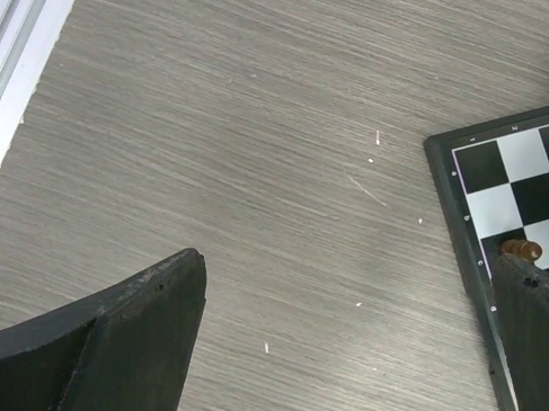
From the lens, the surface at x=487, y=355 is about 31.9 centimetres away.
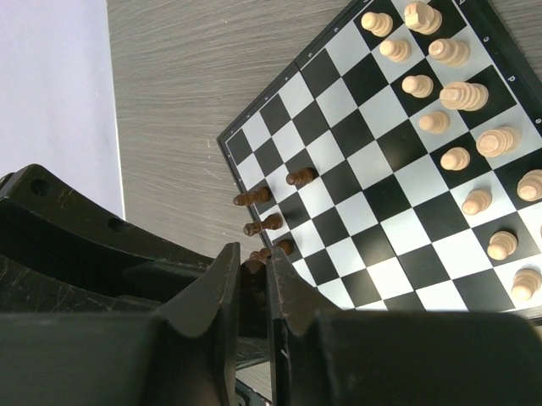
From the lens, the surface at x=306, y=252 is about 37.5 centimetres away.
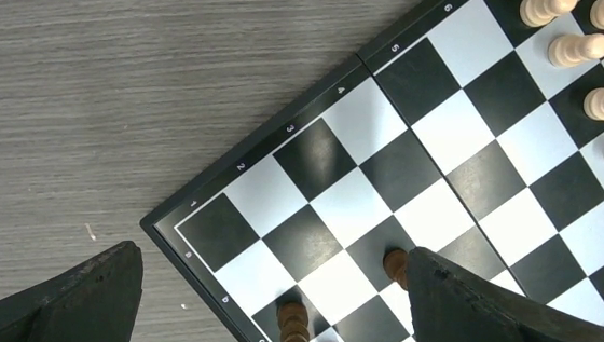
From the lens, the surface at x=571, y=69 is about 24.1 centimetres away.
